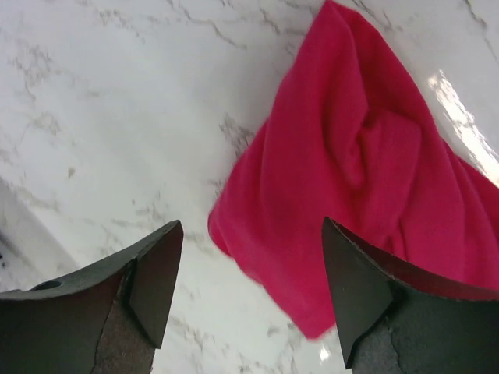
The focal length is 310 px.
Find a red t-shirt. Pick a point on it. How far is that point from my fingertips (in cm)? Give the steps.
Where the fingertips would meet: pixel (250, 226), depth ≈ 14.9 cm
Red t-shirt: pixel (366, 179), depth ≈ 16.3 cm
Forward = object depth − fingertip depth = 16.3 − 14.9 = 1.4 cm
Right of the fingertips ≈ 6.2 cm
Down from the fingertips ≈ -2.3 cm
Straight-line distance = √(forward² + right² + down²) = √(1.4² + 6.2² + (-2.3)²) = 6.8 cm
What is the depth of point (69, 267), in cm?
30.8
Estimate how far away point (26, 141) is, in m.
0.262
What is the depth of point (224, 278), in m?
0.268
